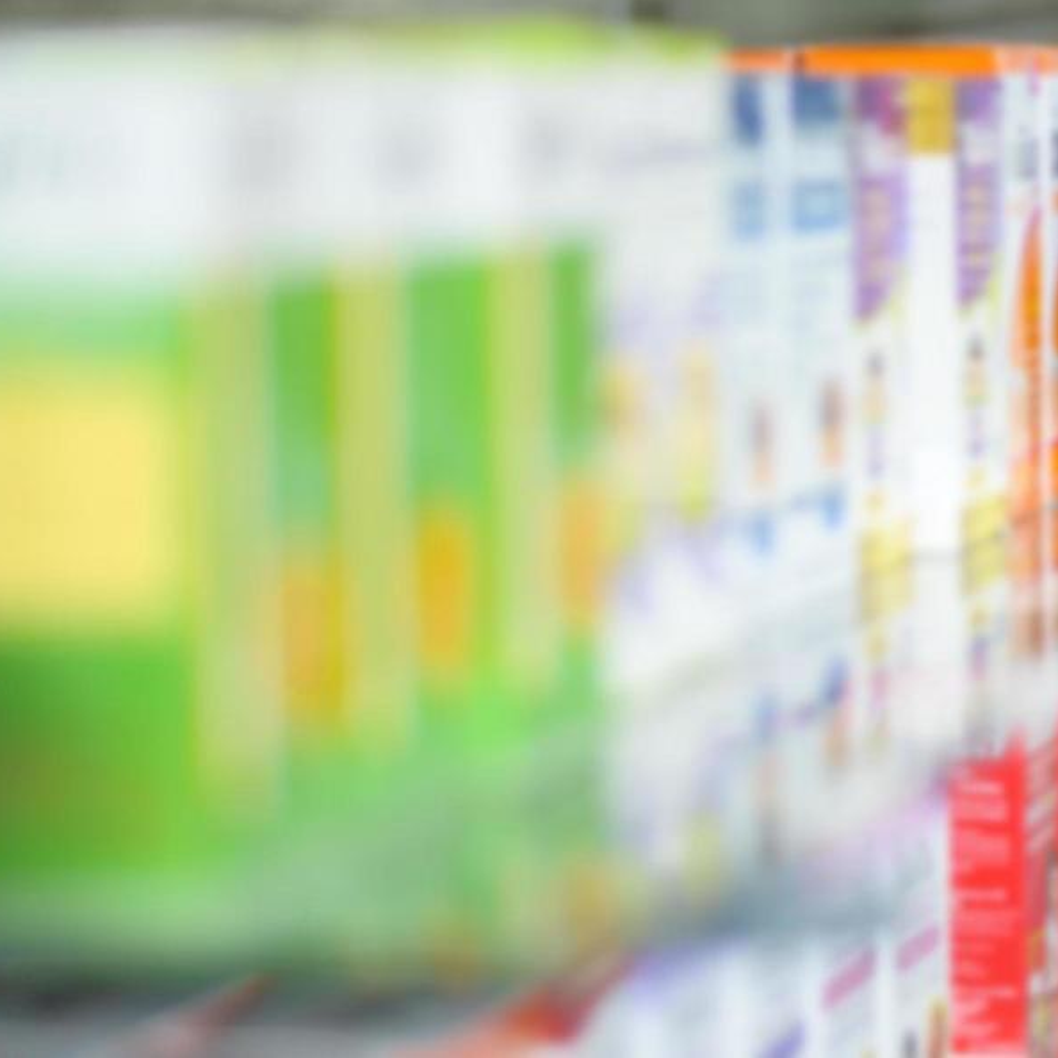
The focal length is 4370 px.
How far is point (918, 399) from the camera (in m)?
1.290
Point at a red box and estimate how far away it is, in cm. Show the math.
Position in the image: (1005, 898)
Opposite edges: (1000, 1057), (1010, 741)
Span in pixels = √((1010 − 1000)² + (1057 − 741)²) = 316 px
Actual span ≈ 9.9 cm
Distance from the camera = focal length × actual span ÷ span in pixels = 4370 × 9.9 ÷ 316 = 136.9 cm
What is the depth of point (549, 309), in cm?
94.9
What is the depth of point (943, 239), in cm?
131.2
